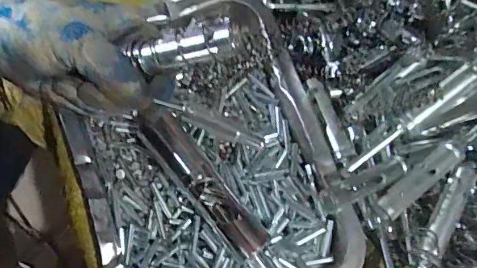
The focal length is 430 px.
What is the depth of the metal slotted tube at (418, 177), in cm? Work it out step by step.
Edges: (377, 219), (458, 148)
True span ≈ 8.0 cm
Apparent span = √((458 − 377)² + (219 − 148)²) = 108 px
Depth = focal length × true span / apparent span = 430 × 8.0 / 108 = 31.9 cm
